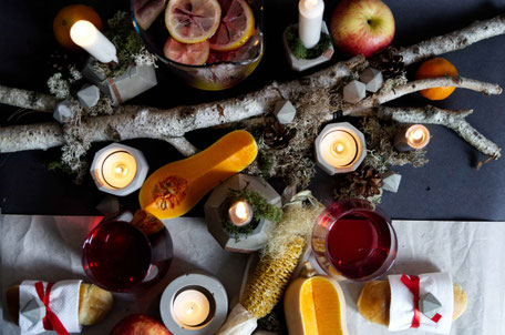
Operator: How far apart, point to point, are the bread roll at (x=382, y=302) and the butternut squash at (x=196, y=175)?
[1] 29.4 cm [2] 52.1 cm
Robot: [1]
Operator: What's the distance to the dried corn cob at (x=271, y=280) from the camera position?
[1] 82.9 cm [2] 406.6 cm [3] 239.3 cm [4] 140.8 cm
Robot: [1]
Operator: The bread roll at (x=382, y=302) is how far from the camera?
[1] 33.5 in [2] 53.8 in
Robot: [1]
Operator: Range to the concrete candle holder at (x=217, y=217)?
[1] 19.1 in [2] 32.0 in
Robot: [2]
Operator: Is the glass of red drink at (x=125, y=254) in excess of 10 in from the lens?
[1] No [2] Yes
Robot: [2]
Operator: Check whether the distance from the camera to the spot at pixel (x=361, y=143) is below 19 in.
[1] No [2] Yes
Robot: [1]
